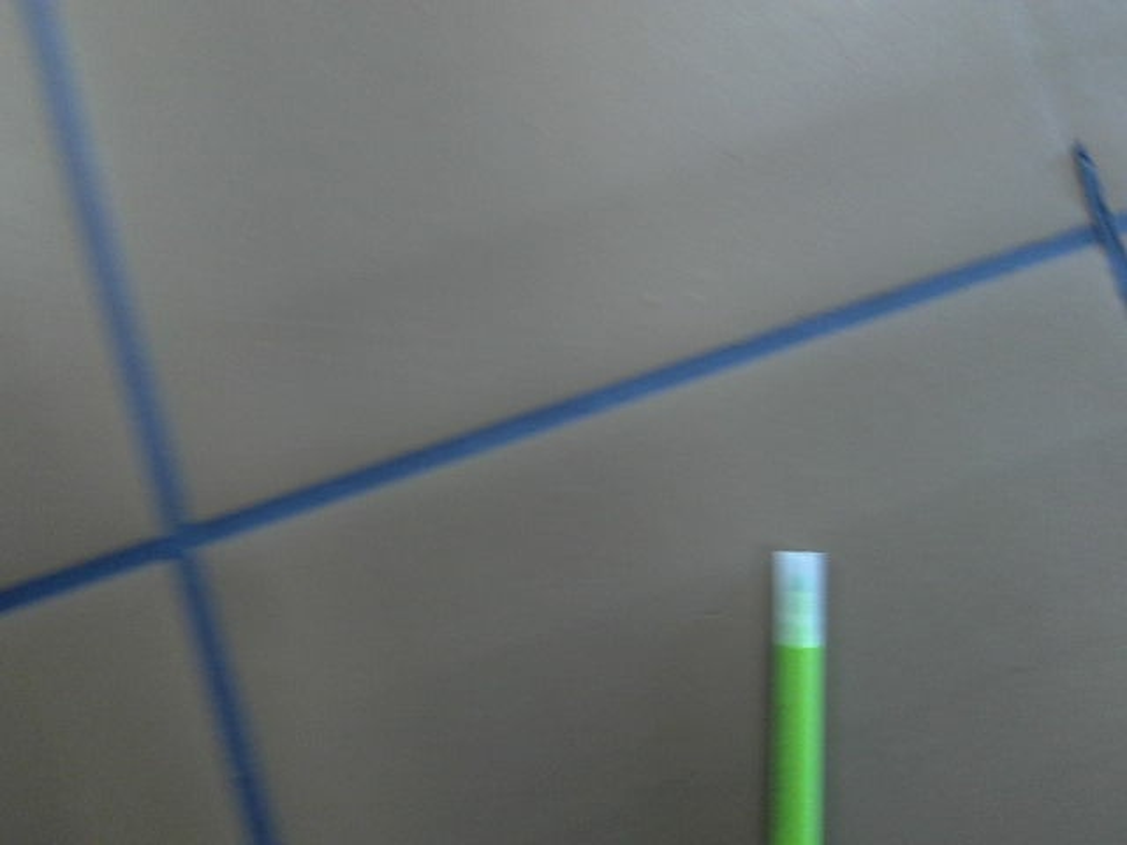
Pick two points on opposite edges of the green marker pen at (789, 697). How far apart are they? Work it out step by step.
Real size: about 2.2 cm
Opposite edges: (770, 697), (825, 698)
Size in pixels = sqrt((825 - 770)^2 + (698 - 697)^2) = 55 px
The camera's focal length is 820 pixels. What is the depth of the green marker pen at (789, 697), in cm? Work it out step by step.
Distance from the camera = focal length * real size / size in pixels = 820 * 2.2 / 55 = 32.8 cm
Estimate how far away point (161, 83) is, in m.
0.347
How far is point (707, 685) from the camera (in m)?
0.329
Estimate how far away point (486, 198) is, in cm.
34.5
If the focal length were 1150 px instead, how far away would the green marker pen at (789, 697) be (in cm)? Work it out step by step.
Distance from the camera = focal length * real size / size in pixels = 1150 * 2.2 / 55 = 46.0 cm
